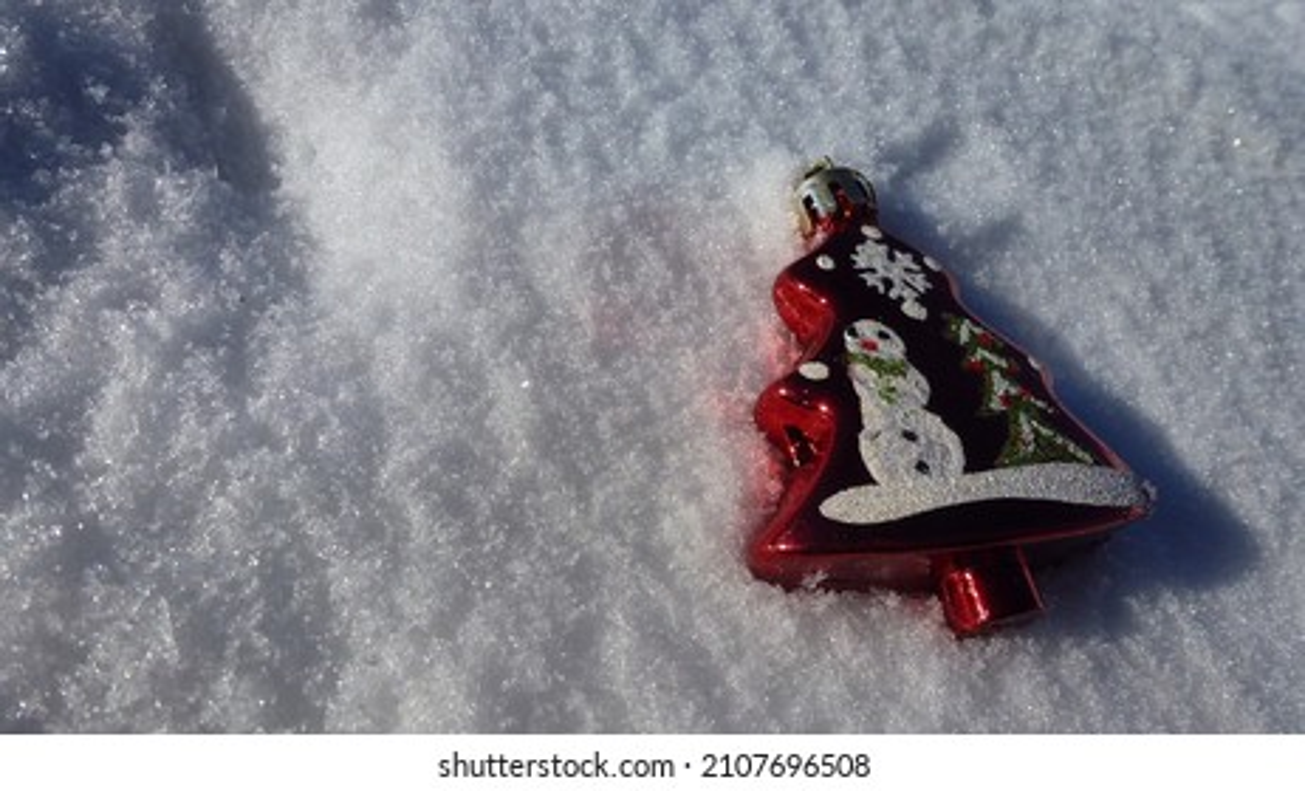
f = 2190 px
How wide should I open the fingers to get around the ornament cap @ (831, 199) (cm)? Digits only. 1.4
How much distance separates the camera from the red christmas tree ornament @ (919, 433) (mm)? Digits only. 379
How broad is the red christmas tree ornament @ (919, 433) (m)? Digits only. 0.060
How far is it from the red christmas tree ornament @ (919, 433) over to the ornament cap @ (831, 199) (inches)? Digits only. 2.4
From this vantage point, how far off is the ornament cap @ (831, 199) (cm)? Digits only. 41.9
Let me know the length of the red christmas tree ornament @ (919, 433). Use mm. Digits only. 85
